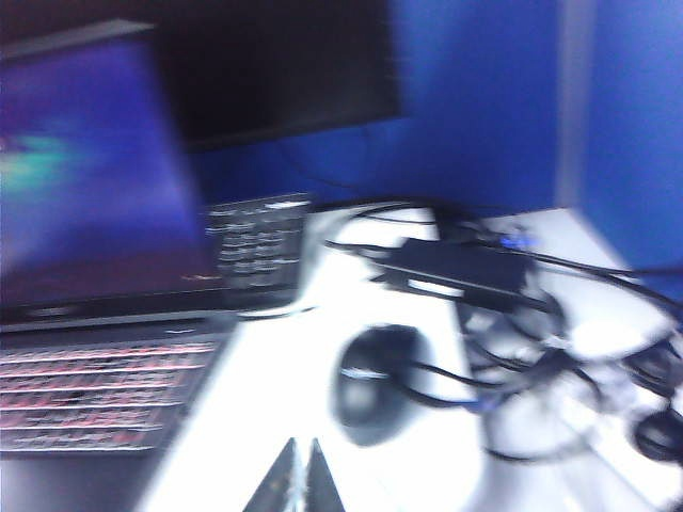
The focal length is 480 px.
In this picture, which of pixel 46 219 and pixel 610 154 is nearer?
pixel 46 219

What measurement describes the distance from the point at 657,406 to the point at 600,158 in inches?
13.50

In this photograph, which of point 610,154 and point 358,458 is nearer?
point 358,458

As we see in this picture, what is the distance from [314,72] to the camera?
0.462 meters

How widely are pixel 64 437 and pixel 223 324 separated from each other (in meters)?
0.137

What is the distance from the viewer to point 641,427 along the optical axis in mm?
291

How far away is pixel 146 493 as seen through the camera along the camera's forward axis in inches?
11.11

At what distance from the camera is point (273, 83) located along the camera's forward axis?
1.537 ft

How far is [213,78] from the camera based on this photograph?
1.535 feet

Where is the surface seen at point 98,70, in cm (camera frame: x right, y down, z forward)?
(-16.7, -12.3, 32.7)

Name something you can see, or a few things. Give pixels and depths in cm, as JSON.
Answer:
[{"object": "laptop", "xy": [84, 395], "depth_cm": 36.3}]

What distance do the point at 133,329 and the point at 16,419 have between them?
0.363 feet

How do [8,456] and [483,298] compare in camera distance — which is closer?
[8,456]

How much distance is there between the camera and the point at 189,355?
1.263 ft

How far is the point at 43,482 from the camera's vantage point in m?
0.293

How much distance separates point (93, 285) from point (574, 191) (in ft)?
1.914

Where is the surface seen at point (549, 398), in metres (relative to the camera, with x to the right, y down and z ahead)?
(0.134, 0.096, 0.324)

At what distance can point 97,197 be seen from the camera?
1.246 ft
